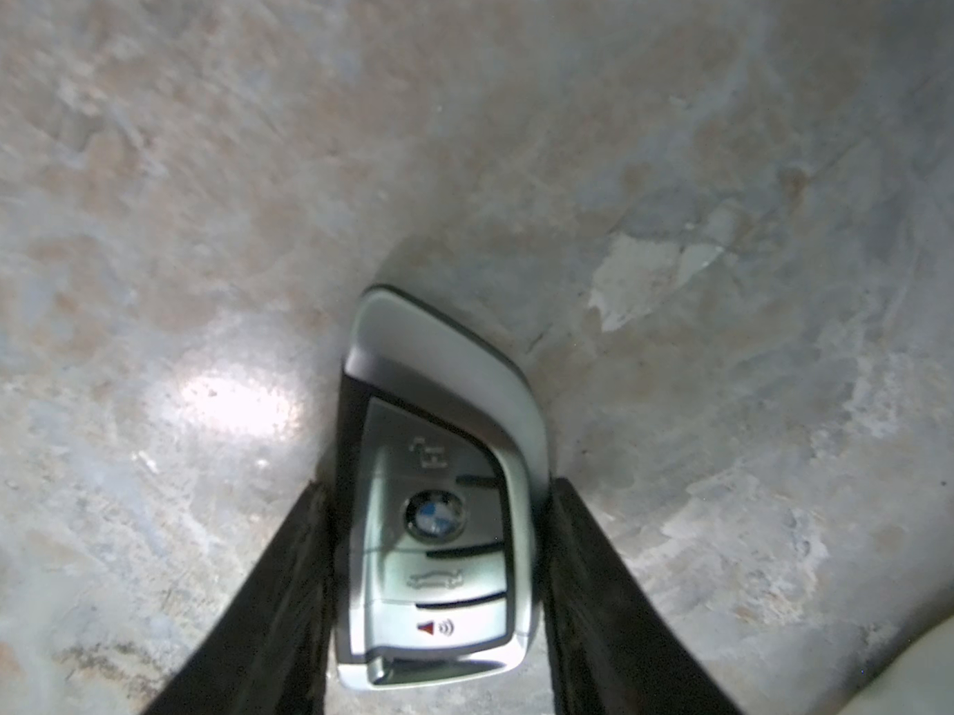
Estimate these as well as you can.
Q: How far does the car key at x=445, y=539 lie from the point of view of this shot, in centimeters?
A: About 8.6 cm from the camera.
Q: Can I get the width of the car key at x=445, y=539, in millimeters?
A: I'd estimate 39 mm.
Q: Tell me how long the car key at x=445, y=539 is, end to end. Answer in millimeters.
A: 67 mm or so.
